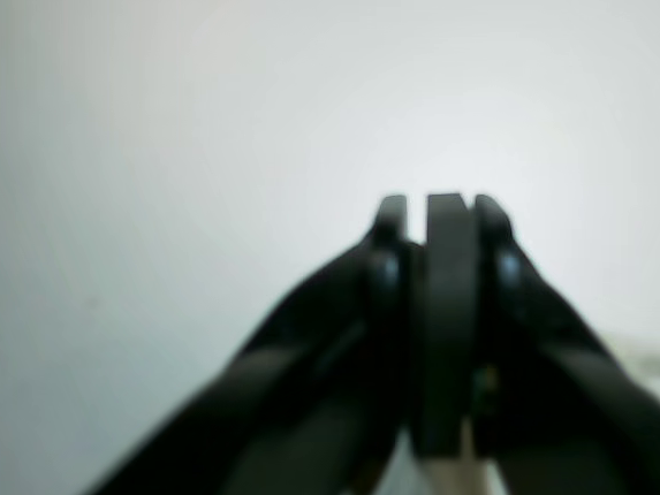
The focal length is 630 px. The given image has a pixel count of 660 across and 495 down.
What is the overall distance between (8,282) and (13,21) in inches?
3.48

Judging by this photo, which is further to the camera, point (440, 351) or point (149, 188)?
point (149, 188)

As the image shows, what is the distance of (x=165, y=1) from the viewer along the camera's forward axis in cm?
22.0

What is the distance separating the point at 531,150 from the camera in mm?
195

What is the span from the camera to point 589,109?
199 millimetres

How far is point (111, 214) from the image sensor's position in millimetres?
195

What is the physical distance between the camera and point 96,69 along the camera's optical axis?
212 millimetres

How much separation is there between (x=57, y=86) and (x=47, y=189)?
0.035 metres

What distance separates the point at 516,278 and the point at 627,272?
105mm

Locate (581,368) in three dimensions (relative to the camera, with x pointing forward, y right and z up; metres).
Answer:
(0.075, 0.032, -0.015)

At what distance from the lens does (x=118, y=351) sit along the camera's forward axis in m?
0.181

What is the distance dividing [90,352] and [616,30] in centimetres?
19.7

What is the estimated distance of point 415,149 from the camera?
0.197m

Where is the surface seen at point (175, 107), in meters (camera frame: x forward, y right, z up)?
(0.206, -0.047, 0.043)

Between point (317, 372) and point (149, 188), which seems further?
point (149, 188)

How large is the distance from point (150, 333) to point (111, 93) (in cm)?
7.8

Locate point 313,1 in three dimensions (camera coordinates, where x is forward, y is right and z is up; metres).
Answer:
(0.218, -0.004, 0.083)

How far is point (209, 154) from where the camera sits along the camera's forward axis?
0.656 feet

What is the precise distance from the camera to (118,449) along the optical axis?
0.563 ft

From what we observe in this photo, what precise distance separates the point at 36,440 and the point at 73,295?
3.9 cm

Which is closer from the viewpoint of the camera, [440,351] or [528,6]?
[440,351]
